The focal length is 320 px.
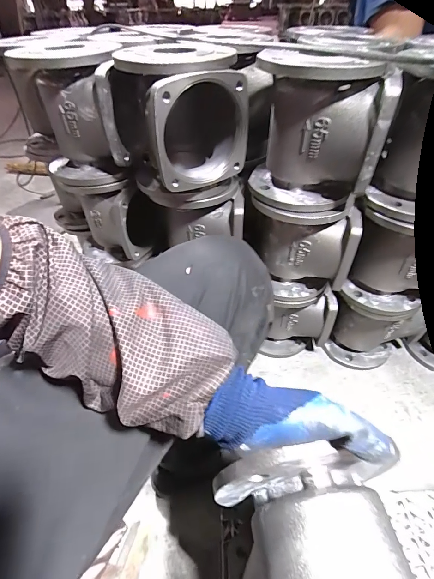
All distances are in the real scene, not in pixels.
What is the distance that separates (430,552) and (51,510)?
0.41 meters

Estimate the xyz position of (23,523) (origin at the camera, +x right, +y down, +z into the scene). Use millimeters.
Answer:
(-145, 175, 238)

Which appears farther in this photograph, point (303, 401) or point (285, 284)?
point (285, 284)

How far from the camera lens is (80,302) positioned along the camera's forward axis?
9.30 inches

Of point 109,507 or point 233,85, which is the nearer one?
point 109,507

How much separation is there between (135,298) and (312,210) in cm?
35.6

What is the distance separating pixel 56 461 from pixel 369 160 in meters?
0.49

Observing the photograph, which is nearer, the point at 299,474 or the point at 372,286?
the point at 299,474

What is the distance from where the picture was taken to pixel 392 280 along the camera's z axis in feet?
1.93

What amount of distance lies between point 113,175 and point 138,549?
2.058ft

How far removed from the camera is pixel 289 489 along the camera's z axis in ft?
0.91

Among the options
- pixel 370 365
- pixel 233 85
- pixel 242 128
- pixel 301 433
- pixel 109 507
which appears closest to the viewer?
pixel 301 433

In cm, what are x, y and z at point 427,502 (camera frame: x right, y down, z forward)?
(25.9, 26.1, 39.0)

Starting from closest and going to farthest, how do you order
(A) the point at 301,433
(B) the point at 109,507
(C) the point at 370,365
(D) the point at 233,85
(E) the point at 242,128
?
(A) the point at 301,433 < (B) the point at 109,507 < (D) the point at 233,85 < (E) the point at 242,128 < (C) the point at 370,365

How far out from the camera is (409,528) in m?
0.37

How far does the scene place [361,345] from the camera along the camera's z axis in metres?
0.75

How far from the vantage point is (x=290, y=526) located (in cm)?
24.8

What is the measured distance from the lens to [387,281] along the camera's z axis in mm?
593

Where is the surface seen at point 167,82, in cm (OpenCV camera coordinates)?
(-6.3, -26.3, 40.4)

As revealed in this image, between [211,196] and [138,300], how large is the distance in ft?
1.11

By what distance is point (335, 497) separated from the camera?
0.25 m

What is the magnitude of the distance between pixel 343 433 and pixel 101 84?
524 mm

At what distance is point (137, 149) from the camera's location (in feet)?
2.05
